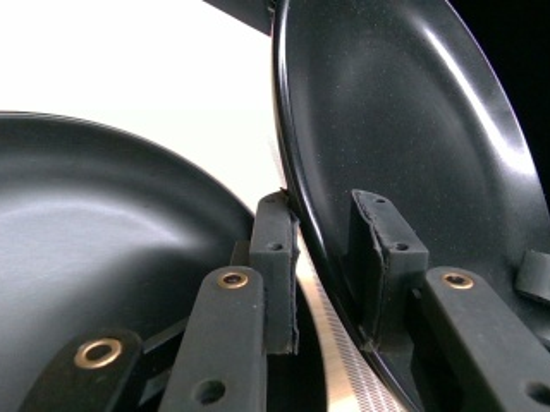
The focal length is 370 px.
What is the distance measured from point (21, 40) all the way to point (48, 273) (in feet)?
0.550

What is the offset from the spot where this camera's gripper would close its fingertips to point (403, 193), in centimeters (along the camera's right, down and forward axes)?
(4.7, -1.4, 6.2)

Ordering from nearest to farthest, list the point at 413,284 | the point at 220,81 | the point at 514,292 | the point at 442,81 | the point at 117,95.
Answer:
the point at 413,284
the point at 514,292
the point at 442,81
the point at 117,95
the point at 220,81

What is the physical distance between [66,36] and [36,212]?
161 millimetres

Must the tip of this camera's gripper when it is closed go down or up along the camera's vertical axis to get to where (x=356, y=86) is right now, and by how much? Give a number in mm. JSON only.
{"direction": "up", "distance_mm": 64}

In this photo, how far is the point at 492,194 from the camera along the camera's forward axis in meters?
0.203

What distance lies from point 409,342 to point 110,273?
0.149m

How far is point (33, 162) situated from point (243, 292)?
0.152 metres

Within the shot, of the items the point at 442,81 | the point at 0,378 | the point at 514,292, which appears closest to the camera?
the point at 0,378

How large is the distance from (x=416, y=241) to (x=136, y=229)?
158mm

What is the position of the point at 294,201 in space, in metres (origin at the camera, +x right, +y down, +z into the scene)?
(0.005, -0.001, 0.095)

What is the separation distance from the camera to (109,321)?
0.563 ft

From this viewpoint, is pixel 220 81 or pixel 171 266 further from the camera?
pixel 220 81

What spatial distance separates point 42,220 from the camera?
0.171m

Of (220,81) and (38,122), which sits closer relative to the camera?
(38,122)

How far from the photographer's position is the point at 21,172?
16.9cm

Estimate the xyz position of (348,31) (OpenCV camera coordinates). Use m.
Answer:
(0.035, -0.083, 0.175)

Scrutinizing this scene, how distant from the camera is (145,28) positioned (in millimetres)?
335

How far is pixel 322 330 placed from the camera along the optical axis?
259 mm

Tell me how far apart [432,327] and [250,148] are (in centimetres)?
27.9

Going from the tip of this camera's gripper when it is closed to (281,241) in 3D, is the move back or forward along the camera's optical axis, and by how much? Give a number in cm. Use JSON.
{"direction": "back", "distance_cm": 3.2}

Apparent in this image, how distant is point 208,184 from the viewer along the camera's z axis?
21.2 centimetres

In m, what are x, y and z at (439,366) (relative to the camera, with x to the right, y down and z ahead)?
(0.028, 0.028, 0.063)

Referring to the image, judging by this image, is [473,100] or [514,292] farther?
[473,100]

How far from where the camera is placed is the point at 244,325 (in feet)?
0.193

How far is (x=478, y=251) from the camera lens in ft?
0.620

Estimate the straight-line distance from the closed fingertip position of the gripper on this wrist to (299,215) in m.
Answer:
0.021
